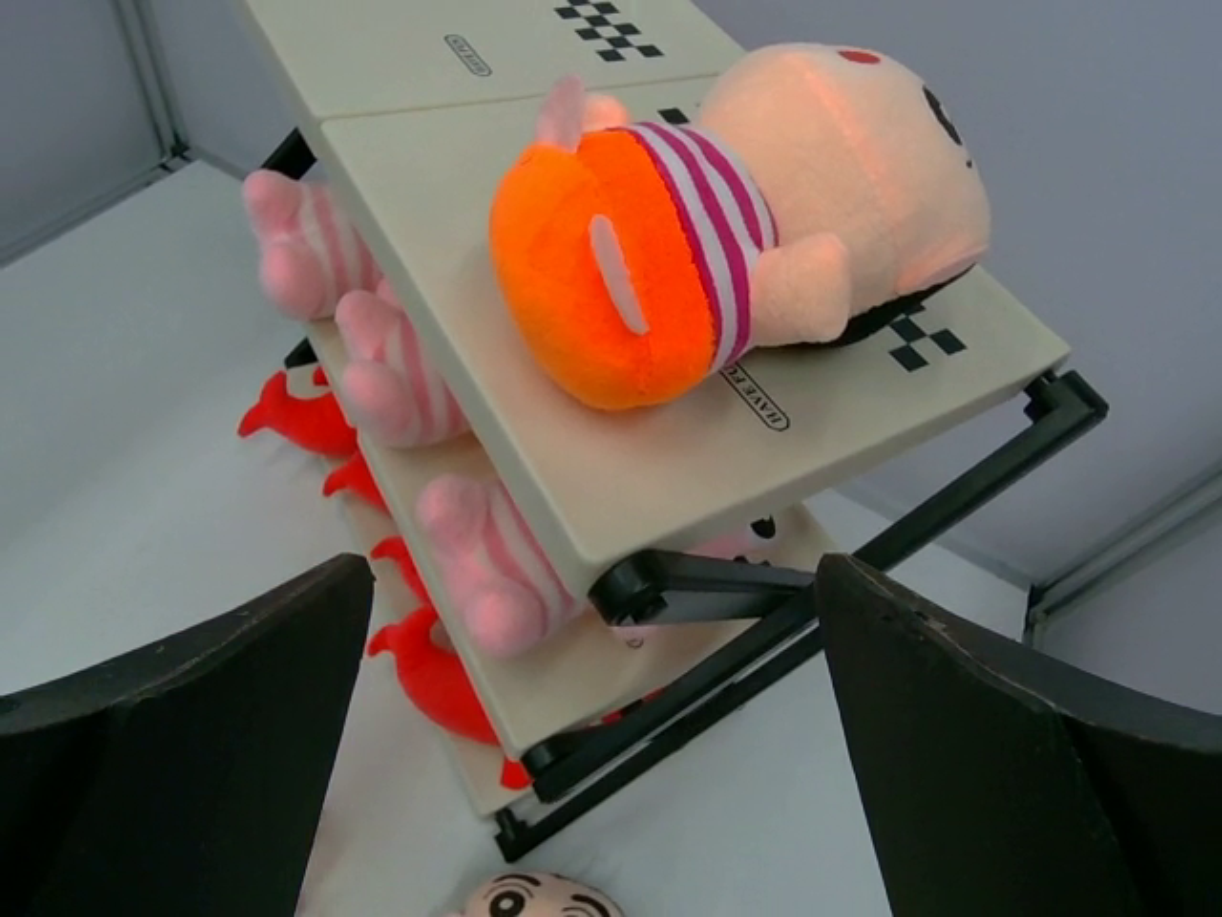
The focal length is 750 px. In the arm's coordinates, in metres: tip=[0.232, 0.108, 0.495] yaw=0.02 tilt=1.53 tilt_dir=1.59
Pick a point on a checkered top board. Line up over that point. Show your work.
Checkered top board: pixel (604, 486)
Where the gripper would land: (457, 903)
Offset right in the image ≈ 0.013 m
Offset up in the image ≈ 0.060 m
Image right, in the arm's axes = (cos(yaw), sin(yaw)) = (cos(0.02), sin(0.02)) = (1.000, 0.020)
Image up, in the arm's axes = (-sin(yaw), cos(yaw)) = (-0.020, 1.000)
Move = offset right · image right + offset up · image up = 0.013 · (1.000, 0.020) + 0.060 · (-0.020, 1.000) = (0.012, 0.060) m
Goal = tip + move = (0.232, 0.108) + (0.012, 0.060) = (0.244, 0.168) m
Length of the move = √(0.012² + 0.060²) = 0.061 m
Lined up already (within 0.02 m)? 0.061 ≥ 0.02, so no
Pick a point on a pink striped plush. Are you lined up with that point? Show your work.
Pink striped plush: pixel (510, 600)
Where the gripper would land: (457, 903)
Offset right in the image ≈ -0.003 m
Offset up in the image ≈ 0.084 m
Image right, in the arm's axes = (cos(yaw), sin(yaw)) = (cos(0.02), sin(0.02)) = (1.000, 0.020)
Image up, in the arm's axes = (-sin(yaw), cos(yaw)) = (-0.020, 1.000)
Move = offset right · image right + offset up · image up = -0.003 · (1.000, 0.020) + 0.084 · (-0.020, 1.000) = (-0.005, 0.084) m
Goal = tip + move = (0.232, 0.108) + (-0.005, 0.084) = (0.227, 0.192) m
Length of the move = √((-0.005)² + 0.084²) = 0.084 m
Lined up (within 0.02 m)? 0.084 ≥ 0.02, so no
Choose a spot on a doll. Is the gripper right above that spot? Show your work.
Doll: pixel (659, 249)
Where the gripper would land: (457, 903)
Offset right in the image ≈ 0.014 m
Offset up in the image ≈ 0.088 m
Image right, in the arm's axes = (cos(yaw), sin(yaw)) = (cos(0.02), sin(0.02)) = (1.000, 0.020)
Image up, in the arm's axes = (-sin(yaw), cos(yaw)) = (-0.020, 1.000)
Move = offset right · image right + offset up · image up = 0.014 · (1.000, 0.020) + 0.088 · (-0.020, 1.000) = (0.012, 0.088) m
Goal = tip + move = (0.232, 0.108) + (0.012, 0.088) = (0.244, 0.196) m
Length of the move = √(0.012² + 0.088²) = 0.089 m
Lined up (within 0.02 m)? 0.089 ≥ 0.02, so no
